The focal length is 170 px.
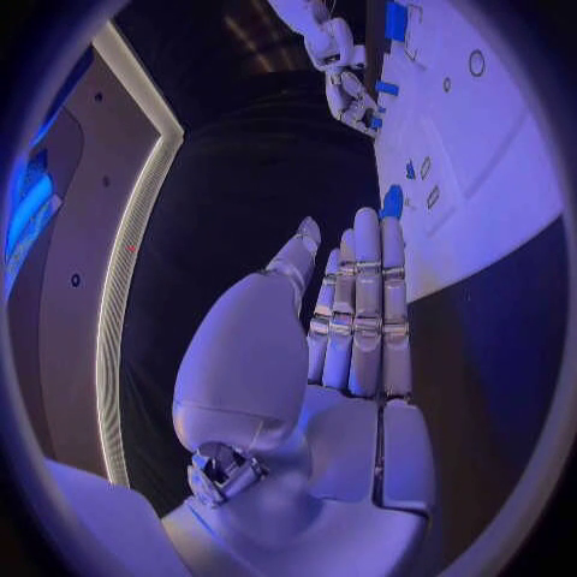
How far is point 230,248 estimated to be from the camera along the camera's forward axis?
0.775m

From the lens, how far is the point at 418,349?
0.552 feet

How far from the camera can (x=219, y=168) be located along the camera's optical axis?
36.25 inches

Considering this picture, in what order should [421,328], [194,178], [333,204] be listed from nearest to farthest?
[421,328] → [333,204] → [194,178]

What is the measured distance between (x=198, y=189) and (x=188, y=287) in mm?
560

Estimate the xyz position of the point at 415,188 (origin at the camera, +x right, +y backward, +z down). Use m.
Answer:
(0.172, -0.173, -0.113)

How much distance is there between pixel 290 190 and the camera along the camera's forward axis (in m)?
0.781

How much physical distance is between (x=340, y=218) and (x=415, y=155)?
0.564 metres

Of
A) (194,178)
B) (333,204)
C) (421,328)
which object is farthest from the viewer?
(194,178)

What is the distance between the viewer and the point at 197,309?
2.452 ft

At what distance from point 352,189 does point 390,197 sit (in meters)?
0.560

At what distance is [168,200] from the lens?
988mm

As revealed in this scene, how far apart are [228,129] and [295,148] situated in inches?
25.92

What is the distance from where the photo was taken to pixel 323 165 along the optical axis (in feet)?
2.565

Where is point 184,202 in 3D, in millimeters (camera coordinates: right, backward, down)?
(-753, -929, -481)

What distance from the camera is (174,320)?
764 millimetres

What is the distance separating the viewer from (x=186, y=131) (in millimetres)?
1205

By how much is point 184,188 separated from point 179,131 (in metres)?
1.027

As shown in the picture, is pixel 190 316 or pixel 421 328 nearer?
pixel 421 328

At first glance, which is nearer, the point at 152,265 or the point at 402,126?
the point at 402,126

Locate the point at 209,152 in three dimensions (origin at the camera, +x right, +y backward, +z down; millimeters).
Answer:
(-639, -995, -846)

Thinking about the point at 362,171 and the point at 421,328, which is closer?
the point at 421,328

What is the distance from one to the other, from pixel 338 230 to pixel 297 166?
0.391 m
